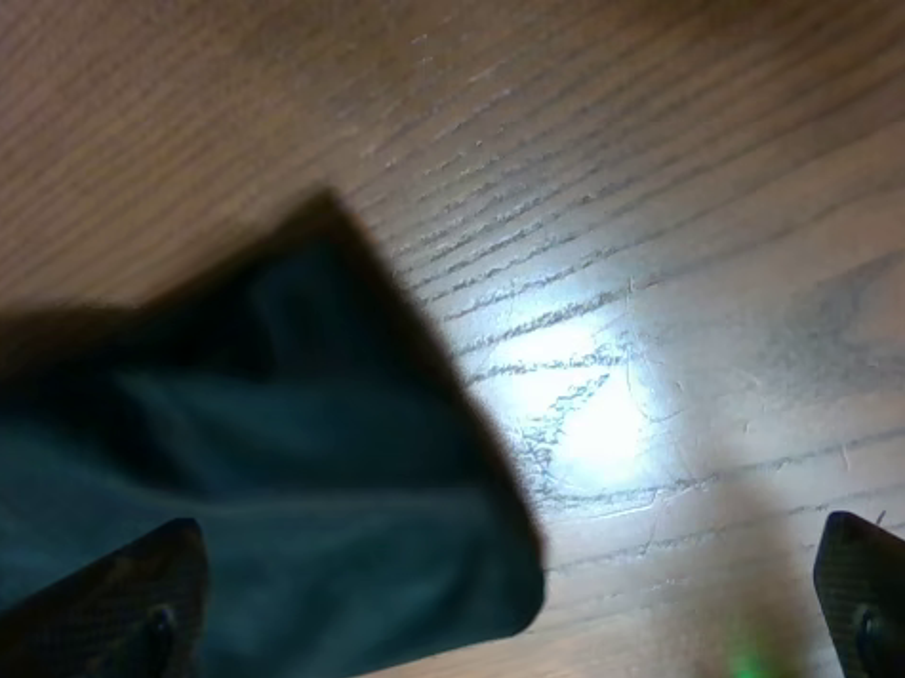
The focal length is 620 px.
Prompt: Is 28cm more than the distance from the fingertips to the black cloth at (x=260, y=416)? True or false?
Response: true

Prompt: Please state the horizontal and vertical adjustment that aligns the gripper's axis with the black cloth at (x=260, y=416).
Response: left 7.6cm, down 2.8cm

